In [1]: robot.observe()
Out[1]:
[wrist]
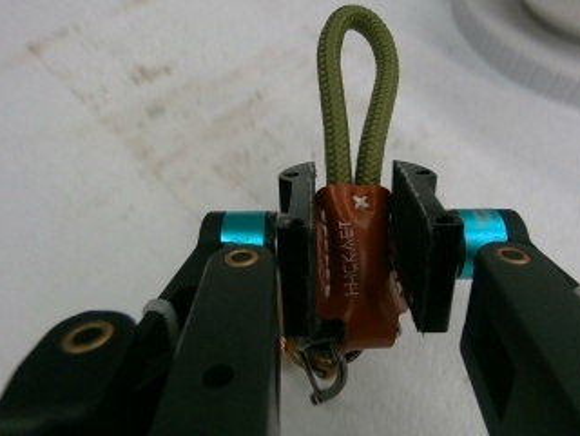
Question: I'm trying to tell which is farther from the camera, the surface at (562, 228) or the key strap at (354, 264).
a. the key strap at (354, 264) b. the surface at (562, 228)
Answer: b. the surface at (562, 228)

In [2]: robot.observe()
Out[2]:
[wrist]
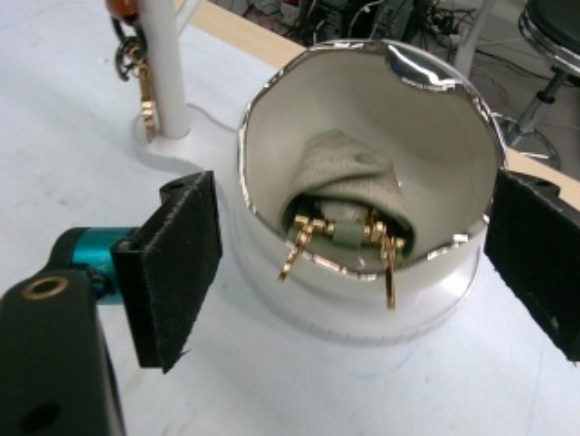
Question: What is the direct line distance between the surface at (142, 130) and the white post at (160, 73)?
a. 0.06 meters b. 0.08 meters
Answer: a. 0.06 meters

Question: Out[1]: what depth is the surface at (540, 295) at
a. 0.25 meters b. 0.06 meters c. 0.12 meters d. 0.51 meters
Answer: b. 0.06 meters

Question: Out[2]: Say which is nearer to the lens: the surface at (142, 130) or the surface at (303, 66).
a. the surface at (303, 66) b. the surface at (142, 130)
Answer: a. the surface at (303, 66)

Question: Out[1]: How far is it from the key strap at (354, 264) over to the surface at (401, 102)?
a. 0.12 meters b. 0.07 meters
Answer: a. 0.12 meters

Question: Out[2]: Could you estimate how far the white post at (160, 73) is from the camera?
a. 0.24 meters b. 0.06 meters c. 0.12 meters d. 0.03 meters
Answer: a. 0.24 meters

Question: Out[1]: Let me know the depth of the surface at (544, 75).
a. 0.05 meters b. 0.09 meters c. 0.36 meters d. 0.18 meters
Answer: d. 0.18 meters

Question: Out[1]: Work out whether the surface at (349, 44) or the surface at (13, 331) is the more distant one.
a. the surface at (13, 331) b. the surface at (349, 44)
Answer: b. the surface at (349, 44)

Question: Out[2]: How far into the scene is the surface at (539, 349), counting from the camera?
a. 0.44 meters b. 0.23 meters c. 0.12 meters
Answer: b. 0.23 meters

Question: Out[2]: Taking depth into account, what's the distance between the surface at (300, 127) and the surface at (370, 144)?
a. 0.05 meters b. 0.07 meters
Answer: a. 0.05 meters

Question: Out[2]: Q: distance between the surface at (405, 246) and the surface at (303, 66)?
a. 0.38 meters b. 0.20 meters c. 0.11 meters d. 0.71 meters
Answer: c. 0.11 meters

